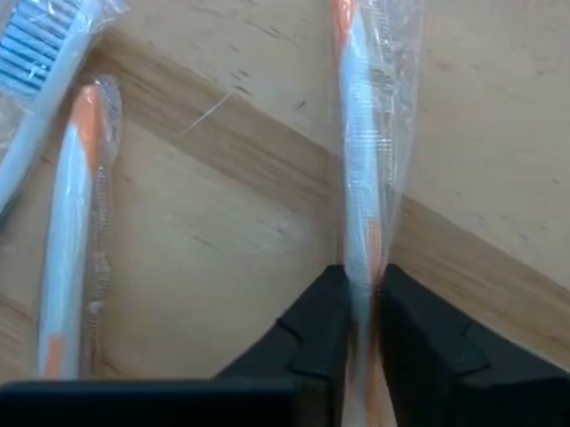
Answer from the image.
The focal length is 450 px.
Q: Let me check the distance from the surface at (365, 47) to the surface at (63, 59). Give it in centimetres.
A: Roughly 7.2 cm.
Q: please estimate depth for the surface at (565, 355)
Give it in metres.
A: Roughly 0.099 m.
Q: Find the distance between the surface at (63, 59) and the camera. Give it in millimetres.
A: Roughly 111 mm.
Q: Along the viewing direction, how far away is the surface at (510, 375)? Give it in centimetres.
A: Roughly 5.6 cm.
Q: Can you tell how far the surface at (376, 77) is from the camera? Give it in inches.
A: Roughly 4.2 in.
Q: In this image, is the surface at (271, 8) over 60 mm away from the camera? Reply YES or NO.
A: YES.
